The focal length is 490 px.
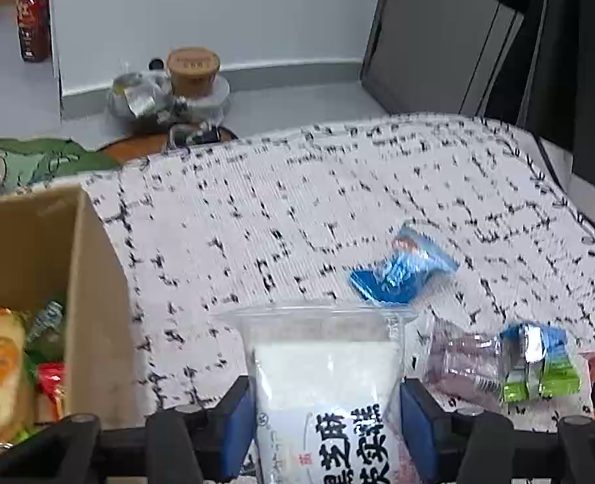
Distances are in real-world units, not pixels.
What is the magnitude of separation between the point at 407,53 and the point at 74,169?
96.1 cm

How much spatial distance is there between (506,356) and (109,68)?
1.296 meters

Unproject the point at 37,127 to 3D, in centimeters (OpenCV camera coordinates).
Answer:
(-72.5, -32.4, 120.5)

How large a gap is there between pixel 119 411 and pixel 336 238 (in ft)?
0.672

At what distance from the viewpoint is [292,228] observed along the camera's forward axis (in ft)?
1.171

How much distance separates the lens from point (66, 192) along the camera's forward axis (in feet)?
0.734

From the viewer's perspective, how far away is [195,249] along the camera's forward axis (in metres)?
0.332

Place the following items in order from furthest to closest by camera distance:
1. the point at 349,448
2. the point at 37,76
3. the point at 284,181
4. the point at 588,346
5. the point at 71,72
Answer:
the point at 37,76 > the point at 71,72 > the point at 284,181 > the point at 588,346 > the point at 349,448

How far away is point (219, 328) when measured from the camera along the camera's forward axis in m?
0.295

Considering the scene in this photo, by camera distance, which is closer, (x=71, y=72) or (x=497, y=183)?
(x=497, y=183)

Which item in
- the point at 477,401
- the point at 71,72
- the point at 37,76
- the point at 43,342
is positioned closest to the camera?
the point at 43,342

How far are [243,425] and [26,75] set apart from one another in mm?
1667

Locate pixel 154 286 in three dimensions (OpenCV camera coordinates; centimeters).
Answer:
(-9.3, 2.8, 31.0)

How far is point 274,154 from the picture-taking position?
40.1cm

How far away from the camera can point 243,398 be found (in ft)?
0.414

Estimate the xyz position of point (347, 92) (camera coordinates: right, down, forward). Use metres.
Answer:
(0.154, -0.477, 1.515)

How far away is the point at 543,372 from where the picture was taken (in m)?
0.257

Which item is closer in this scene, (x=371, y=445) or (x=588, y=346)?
(x=371, y=445)

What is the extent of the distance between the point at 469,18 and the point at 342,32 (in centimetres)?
46.3

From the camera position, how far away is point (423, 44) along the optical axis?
1.262 m

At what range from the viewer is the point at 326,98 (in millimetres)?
1473

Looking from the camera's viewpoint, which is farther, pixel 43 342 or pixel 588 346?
pixel 588 346

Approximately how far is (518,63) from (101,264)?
60.9cm
